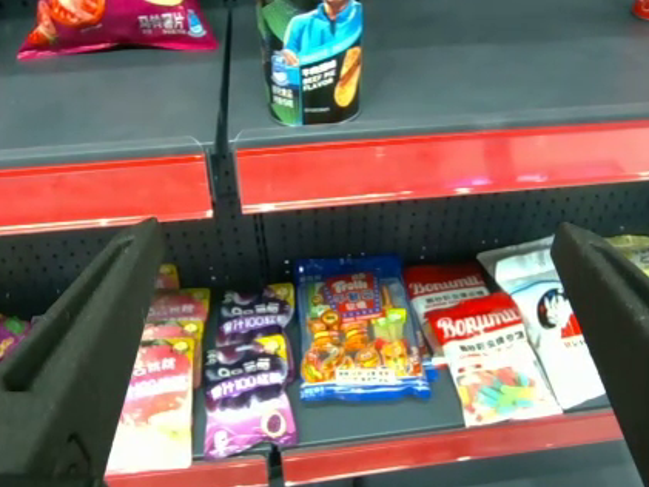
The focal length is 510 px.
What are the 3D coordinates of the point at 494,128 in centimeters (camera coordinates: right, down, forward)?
(10.8, -7.2, 32.0)

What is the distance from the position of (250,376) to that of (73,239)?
0.324 m

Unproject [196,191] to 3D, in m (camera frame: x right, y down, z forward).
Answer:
(-0.079, -0.032, 0.315)

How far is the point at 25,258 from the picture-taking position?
2.371 feet

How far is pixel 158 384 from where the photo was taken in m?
0.623

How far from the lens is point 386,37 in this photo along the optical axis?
0.459 meters

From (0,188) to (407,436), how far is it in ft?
1.623

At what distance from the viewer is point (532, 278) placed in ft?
2.346

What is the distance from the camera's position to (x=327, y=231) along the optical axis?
2.481 feet

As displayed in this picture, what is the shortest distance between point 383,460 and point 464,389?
13.5 cm

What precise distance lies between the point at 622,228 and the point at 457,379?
0.439 meters

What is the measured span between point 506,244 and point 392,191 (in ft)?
1.842

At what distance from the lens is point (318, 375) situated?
2.051ft

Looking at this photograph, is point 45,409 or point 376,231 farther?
point 376,231

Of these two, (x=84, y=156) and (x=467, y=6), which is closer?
(x=84, y=156)

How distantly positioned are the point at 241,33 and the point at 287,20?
0.203 meters

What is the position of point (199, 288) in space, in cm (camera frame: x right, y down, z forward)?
(-18.9, 7.1, 76.6)

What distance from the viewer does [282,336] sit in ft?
2.263

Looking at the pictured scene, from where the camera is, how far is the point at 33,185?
308 mm

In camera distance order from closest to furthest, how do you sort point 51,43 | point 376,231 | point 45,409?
point 45,409 < point 51,43 < point 376,231

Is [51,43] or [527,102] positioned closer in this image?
[527,102]

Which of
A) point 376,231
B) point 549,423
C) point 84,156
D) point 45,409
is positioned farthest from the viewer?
point 376,231

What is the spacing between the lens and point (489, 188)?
1.085 feet
